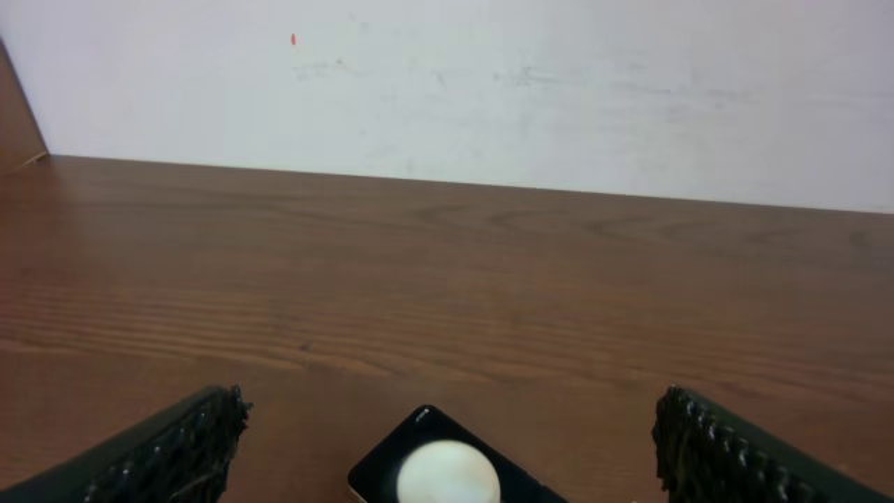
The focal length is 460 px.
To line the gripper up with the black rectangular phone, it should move 1 inch to the left and 6 inches down.
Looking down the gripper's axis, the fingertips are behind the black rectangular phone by 5 inches.
